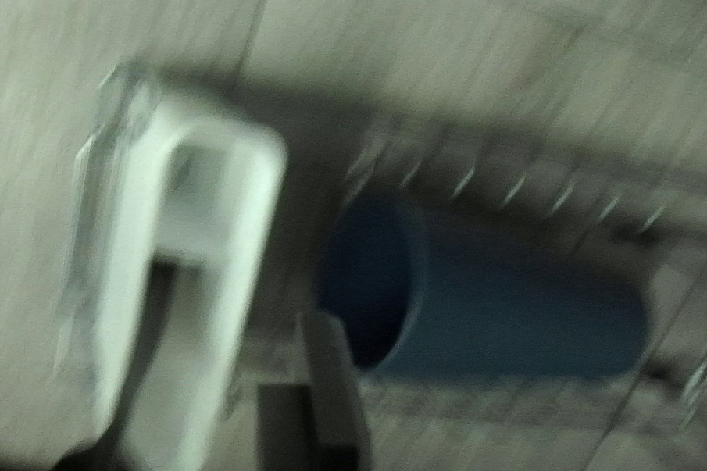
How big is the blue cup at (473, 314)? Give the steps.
Real size ≈ 15.9 cm
Edge pixels: (321, 260), (627, 370)
Apparent size = √((627 − 321)² + (370 − 260)²) = 325 px
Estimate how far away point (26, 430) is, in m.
0.453
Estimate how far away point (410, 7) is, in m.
0.385
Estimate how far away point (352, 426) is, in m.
0.118
